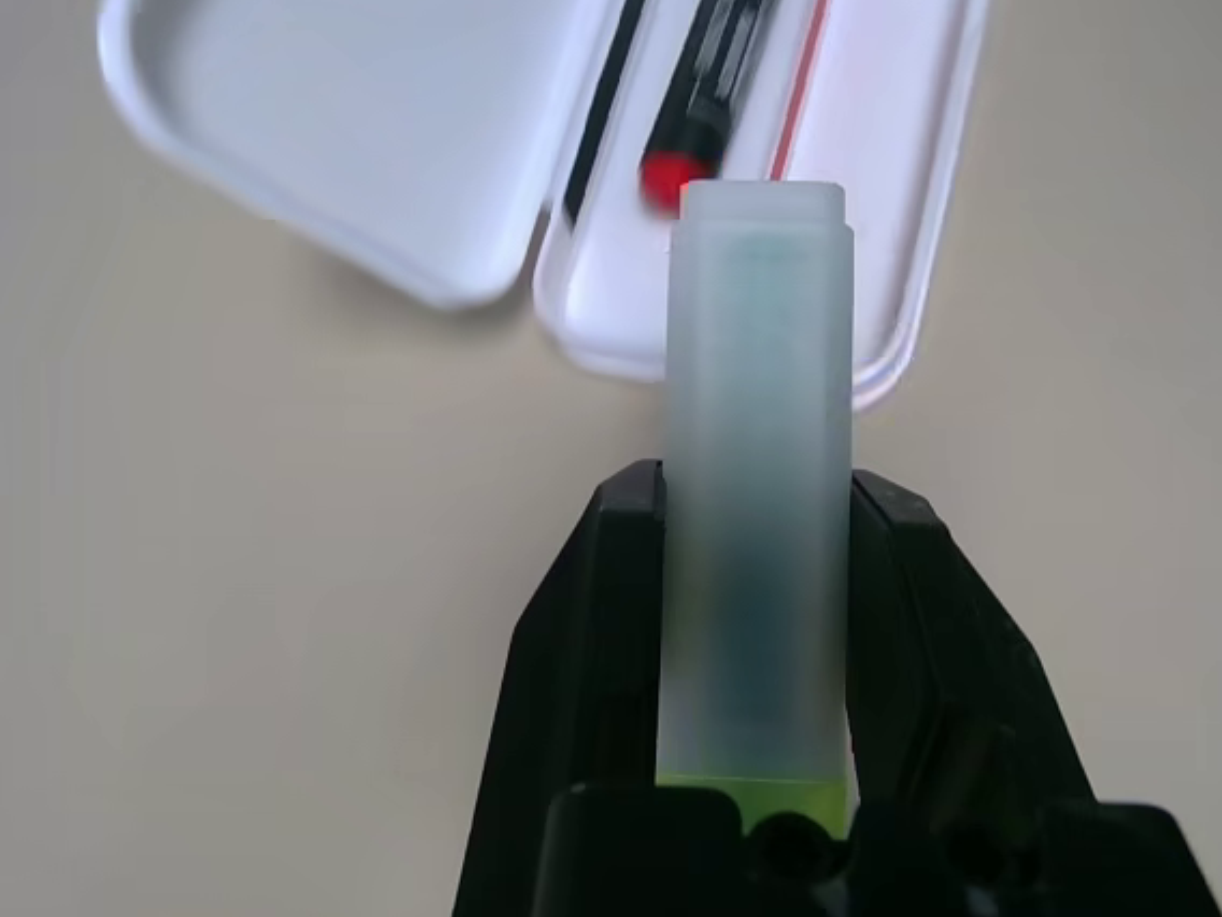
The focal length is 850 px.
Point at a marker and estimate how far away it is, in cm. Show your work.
Pixel: (719, 57)
Endpoints: (678, 61), (747, 85)
Apparent size = √((747 − 678)² + (85 − 61)²) = 73 px
Actual size ≈ 1.8 cm
Depth = focal length × actual size / apparent size = 850 × 1.8 / 73 = 21.0 cm
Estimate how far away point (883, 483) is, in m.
0.116
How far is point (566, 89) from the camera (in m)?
0.207
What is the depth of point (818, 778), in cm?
10.4
